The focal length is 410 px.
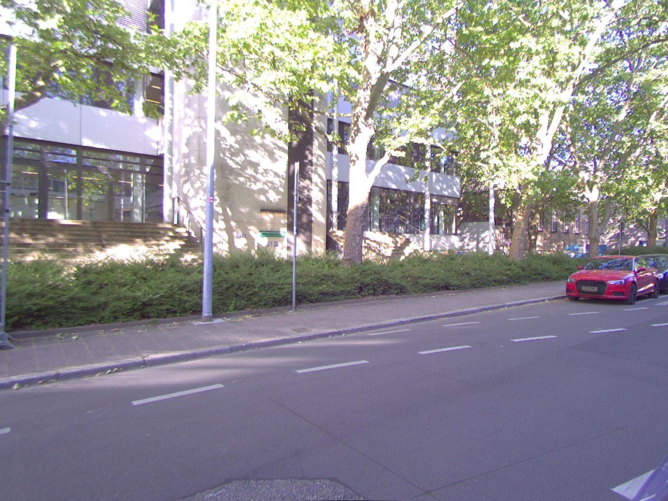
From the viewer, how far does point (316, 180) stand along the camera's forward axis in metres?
19.6

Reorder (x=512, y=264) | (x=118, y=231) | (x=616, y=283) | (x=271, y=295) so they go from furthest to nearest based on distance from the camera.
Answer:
(x=512, y=264) > (x=118, y=231) > (x=616, y=283) > (x=271, y=295)

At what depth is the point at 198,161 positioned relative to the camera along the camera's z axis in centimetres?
1672

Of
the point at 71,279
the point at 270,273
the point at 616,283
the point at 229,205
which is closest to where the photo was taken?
the point at 71,279

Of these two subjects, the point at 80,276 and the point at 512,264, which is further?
the point at 512,264

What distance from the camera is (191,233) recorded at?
55.1 ft

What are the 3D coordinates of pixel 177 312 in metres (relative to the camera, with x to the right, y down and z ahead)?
(-2.99, 1.13, 8.09)

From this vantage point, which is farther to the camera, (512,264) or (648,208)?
(648,208)

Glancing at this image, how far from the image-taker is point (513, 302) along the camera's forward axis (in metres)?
11.6

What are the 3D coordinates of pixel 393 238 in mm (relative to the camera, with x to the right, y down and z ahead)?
(3288, -645, 22895)

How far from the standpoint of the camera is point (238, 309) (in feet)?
28.6

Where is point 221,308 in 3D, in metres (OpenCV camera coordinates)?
(-2.28, 1.14, 8.57)

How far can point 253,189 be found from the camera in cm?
1763

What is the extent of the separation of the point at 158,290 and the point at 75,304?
4.39ft

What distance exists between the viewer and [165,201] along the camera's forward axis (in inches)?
647

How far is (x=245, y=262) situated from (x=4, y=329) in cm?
436

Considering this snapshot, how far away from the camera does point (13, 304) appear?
658cm

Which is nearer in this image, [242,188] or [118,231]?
[118,231]

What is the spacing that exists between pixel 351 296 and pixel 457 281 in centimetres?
446

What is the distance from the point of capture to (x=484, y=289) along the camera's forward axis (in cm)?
1405

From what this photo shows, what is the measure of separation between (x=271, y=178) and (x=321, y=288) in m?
9.25

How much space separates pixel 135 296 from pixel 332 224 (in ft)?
46.5

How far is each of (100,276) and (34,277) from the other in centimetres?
105
